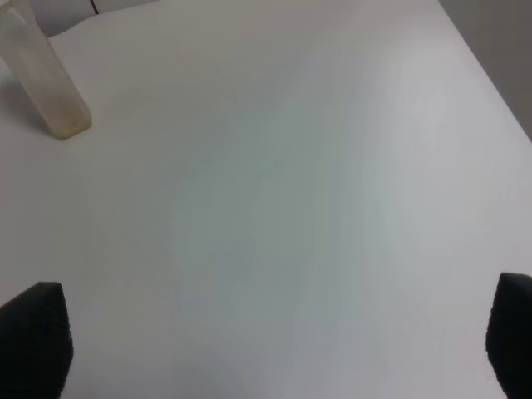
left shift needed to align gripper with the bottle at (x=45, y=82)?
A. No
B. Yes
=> B
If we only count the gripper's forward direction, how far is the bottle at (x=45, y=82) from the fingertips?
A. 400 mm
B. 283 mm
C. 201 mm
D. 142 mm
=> A
